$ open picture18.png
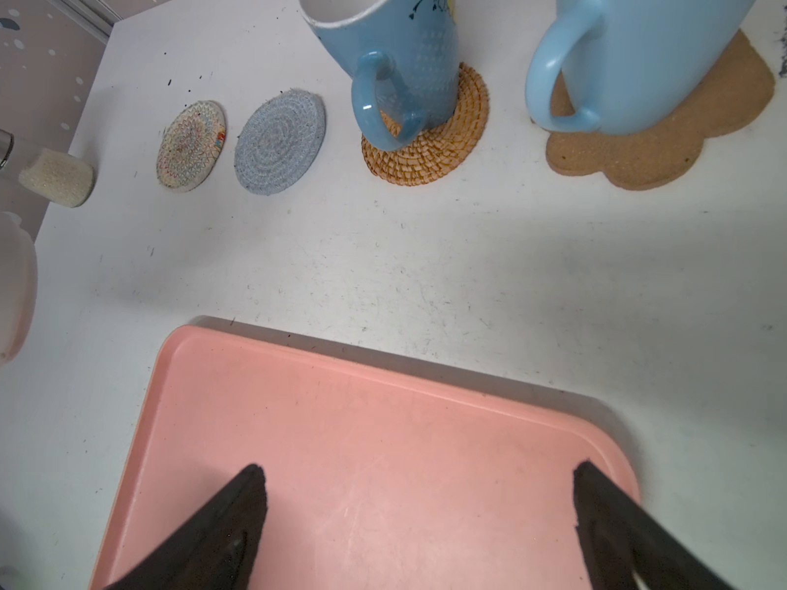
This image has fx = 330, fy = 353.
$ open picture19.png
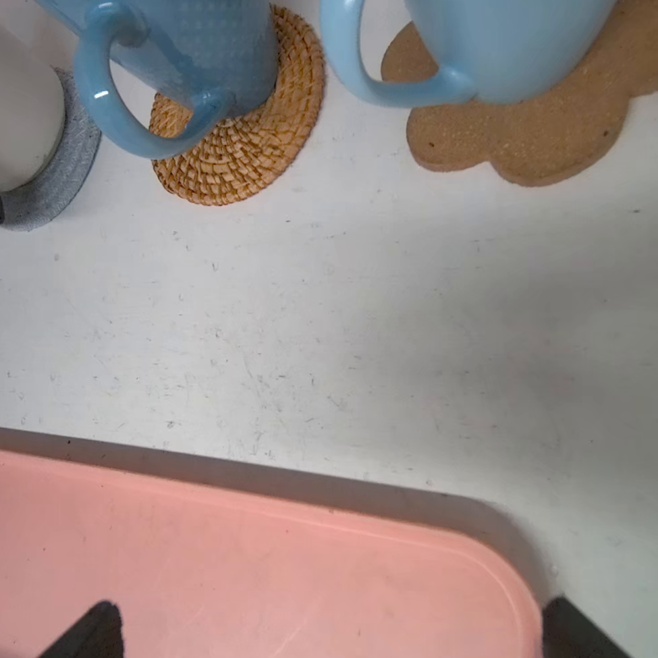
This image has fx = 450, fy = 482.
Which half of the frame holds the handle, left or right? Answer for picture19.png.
left

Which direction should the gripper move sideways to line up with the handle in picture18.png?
right

